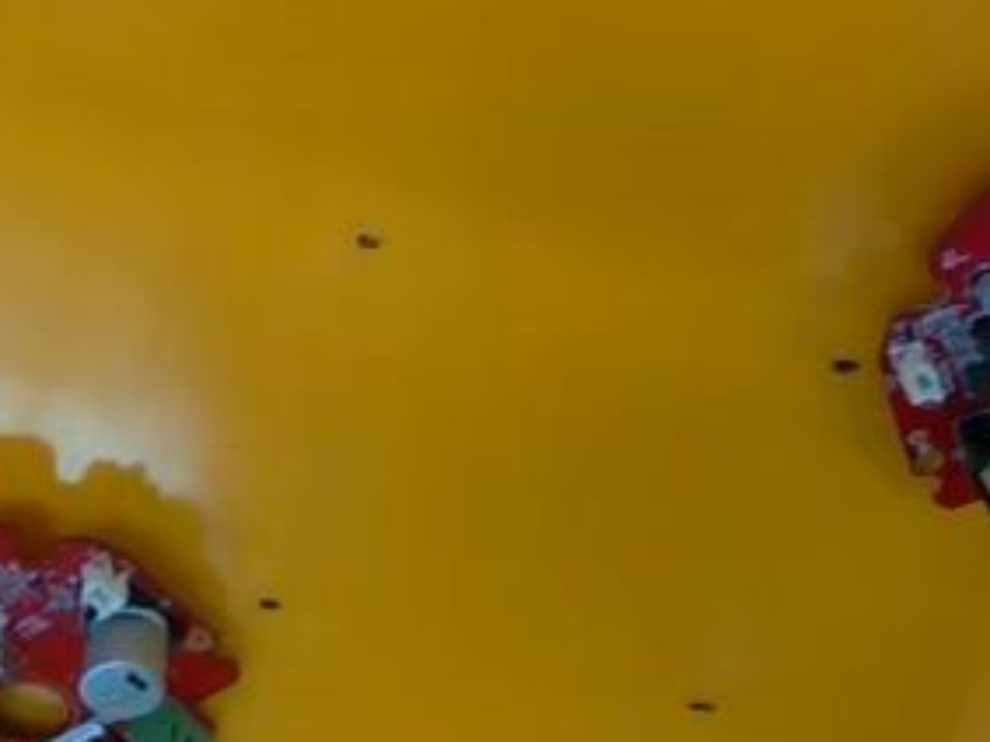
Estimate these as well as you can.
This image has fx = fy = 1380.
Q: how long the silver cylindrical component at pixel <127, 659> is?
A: It's about 0.021 m long.
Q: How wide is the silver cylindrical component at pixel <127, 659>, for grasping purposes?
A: Approximately 0.015 m.
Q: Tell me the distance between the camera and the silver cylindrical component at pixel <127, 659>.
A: I'd say 0.258 m.
